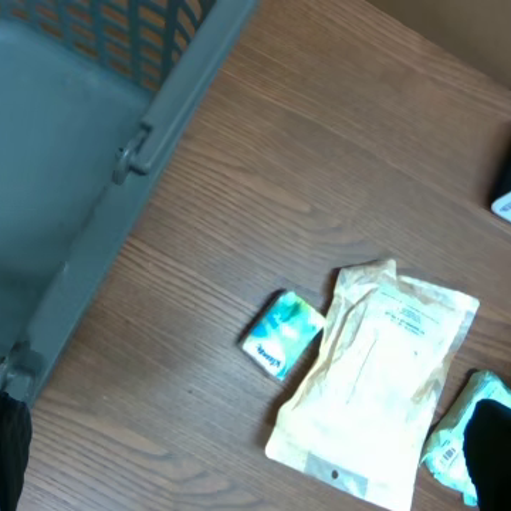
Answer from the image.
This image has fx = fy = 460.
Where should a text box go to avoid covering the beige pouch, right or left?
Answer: Left
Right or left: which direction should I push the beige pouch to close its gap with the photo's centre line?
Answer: Left
